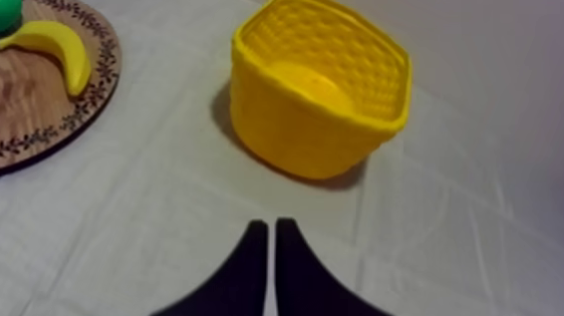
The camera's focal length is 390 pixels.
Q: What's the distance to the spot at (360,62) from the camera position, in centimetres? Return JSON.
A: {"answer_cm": 49}
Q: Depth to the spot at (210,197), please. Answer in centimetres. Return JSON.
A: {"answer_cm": 34}
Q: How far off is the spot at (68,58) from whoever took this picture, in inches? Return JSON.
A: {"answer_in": 13}
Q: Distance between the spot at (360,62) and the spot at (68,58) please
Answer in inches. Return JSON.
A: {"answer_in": 14}
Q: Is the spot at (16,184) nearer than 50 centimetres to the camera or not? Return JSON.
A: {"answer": true}
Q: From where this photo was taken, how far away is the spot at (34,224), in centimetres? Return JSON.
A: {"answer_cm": 26}
